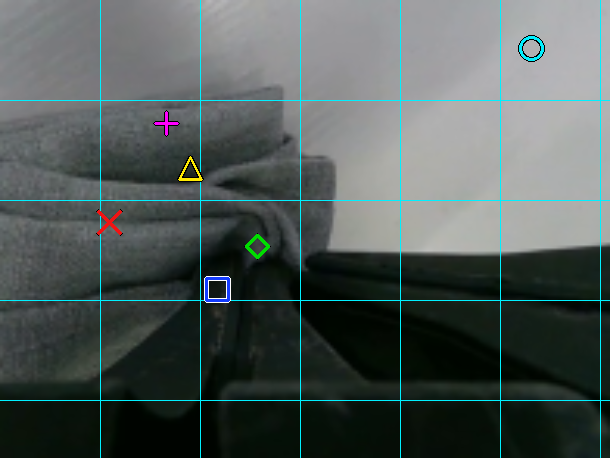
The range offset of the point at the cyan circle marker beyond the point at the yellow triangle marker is 7.6 centimeters.
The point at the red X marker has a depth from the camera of 12.7 centimeters.
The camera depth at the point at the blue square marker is 11.6 centimeters.
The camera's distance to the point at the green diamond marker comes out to 13.8 centimeters.
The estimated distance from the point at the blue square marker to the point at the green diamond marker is 2.4 centimeters.
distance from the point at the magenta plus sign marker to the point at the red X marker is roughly 2.5 centimeters
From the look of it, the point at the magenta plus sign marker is 13.4 centimeters from the camera.
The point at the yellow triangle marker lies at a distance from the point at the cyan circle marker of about 13.8 centimeters.
